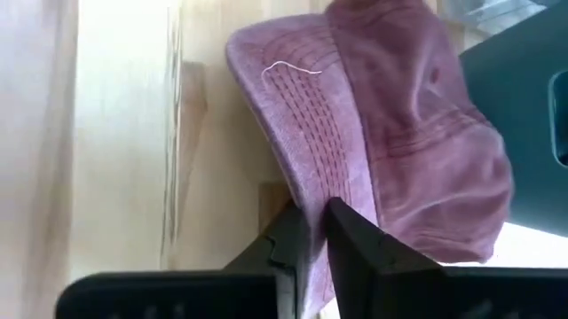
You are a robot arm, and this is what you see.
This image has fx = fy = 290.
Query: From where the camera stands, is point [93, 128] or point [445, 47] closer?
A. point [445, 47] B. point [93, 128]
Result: B
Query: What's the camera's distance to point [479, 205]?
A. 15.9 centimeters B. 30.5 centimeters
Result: A
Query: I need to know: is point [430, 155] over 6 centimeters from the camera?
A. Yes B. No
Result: A
